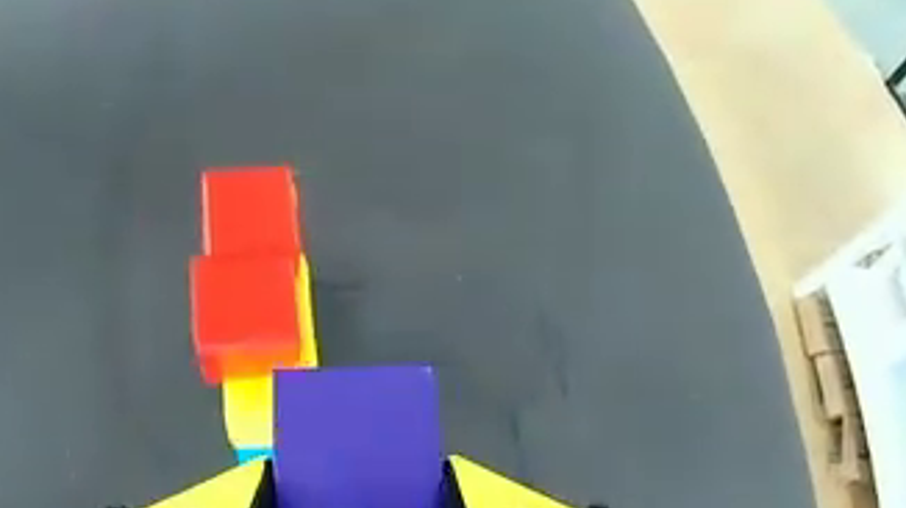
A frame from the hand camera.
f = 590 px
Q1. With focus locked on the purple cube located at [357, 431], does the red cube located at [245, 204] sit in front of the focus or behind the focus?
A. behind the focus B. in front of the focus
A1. A. behind the focus

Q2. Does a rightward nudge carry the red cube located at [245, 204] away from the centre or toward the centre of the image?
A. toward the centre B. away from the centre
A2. A. toward the centre

